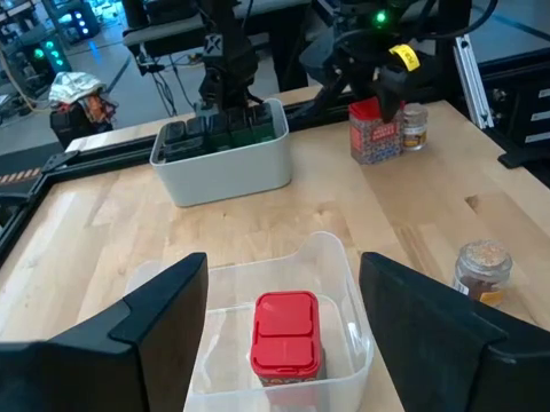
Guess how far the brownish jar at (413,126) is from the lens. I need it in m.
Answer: 0.516m.
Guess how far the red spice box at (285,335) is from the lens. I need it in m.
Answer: 0.260m.
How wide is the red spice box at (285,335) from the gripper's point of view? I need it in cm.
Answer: 4.8cm.
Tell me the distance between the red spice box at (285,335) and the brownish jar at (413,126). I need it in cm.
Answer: 38.7cm.
